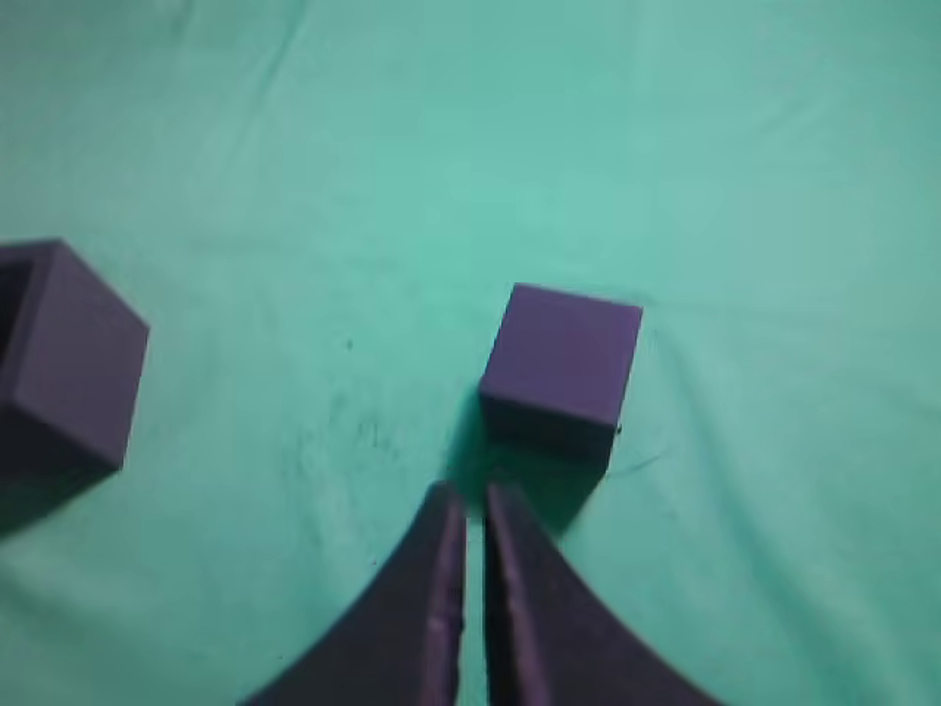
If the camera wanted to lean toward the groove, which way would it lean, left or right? left
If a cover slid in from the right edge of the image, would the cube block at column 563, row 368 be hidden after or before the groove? before
